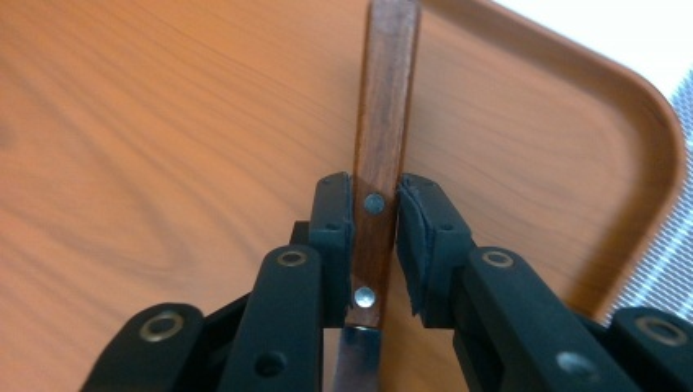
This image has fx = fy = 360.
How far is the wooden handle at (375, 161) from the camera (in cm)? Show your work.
Real span ≈ 1.2 cm
Edges: (355, 159), (401, 164)
Apparent span = √((401 − 355)² + (164 − 159)²) = 46 px
Distance = focal length × real span / apparent span = 360 × 1.2 / 46 = 9.4 cm
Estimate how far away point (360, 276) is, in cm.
9.4
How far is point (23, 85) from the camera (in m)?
0.157
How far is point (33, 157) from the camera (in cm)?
15.2
